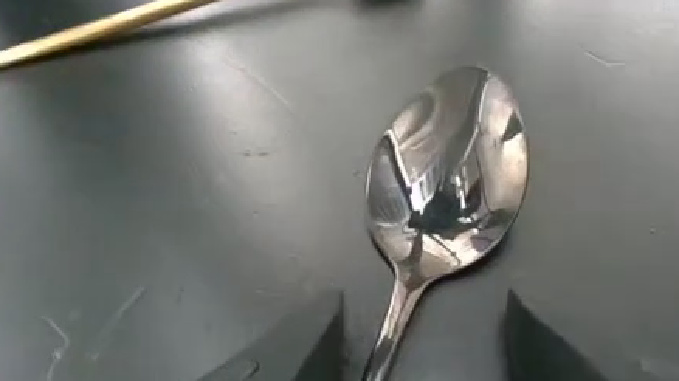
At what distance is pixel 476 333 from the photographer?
0.097 meters

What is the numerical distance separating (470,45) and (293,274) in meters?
0.085

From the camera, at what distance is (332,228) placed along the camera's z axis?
11.3cm

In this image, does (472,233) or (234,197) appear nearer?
(472,233)

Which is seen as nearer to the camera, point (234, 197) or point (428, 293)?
point (428, 293)

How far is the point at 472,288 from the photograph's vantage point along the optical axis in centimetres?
10.0

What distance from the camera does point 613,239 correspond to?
0.105 metres

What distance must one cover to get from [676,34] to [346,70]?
0.321 feet

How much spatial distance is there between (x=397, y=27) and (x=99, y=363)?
118mm

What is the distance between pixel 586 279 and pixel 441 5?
0.328 feet

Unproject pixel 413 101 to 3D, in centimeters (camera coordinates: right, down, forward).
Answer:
(1.9, -2.2, 12.8)

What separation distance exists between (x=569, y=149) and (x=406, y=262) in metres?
0.052

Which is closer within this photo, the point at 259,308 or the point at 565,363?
the point at 565,363

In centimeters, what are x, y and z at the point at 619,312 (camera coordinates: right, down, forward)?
(5.7, 2.5, 9.6)

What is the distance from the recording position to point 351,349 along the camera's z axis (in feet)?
0.329

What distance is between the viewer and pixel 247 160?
5.11 inches

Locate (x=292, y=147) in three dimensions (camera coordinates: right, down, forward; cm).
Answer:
(-1.2, -1.1, 13.0)

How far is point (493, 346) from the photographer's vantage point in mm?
97

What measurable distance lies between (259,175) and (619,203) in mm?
86

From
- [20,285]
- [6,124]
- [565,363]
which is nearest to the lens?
[565,363]

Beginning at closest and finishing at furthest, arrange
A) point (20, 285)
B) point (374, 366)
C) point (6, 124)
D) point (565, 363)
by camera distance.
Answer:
point (565, 363)
point (374, 366)
point (20, 285)
point (6, 124)

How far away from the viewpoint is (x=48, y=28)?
6.82 inches

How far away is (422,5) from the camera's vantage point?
0.530 feet
